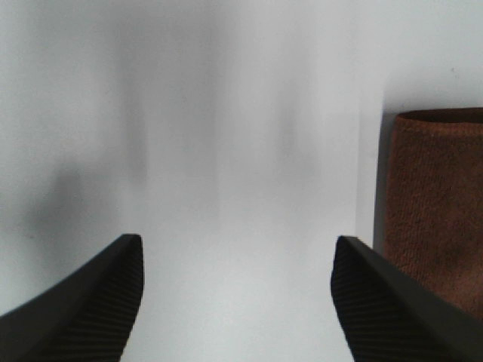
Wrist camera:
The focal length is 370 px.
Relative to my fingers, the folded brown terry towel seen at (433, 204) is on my right.
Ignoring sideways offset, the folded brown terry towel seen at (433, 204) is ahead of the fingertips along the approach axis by 3.0 inches.
